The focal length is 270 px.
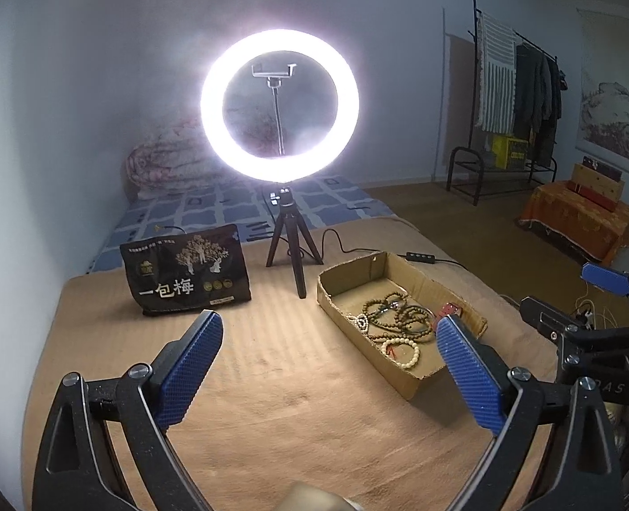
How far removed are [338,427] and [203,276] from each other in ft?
1.13

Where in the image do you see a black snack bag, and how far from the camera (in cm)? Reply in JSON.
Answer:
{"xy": [186, 276], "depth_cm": 47.2}

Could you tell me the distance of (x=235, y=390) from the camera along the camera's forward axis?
1.155 feet

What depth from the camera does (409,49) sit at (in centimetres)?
152.2

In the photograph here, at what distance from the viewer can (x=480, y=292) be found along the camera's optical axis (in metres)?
0.51

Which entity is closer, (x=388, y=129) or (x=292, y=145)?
(x=292, y=145)

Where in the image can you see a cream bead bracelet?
(401, 352)

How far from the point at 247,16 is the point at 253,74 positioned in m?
1.38

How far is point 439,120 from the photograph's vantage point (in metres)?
1.91

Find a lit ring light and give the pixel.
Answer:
[279, 104]

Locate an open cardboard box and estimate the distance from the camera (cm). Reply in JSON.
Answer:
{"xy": [415, 387], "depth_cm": 30.3}

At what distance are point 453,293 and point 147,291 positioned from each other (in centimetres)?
55.2

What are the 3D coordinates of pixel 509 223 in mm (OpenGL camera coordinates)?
(1296, 192, -1484)

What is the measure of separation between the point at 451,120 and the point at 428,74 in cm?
47.0

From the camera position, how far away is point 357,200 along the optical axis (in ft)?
3.24

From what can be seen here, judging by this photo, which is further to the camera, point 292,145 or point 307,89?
point 292,145

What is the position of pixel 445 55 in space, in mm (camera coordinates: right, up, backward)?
(1059, 1617, -1605)

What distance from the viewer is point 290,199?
500 millimetres

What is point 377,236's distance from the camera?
0.72 metres

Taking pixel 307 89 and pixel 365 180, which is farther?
pixel 365 180

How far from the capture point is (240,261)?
1.602 ft
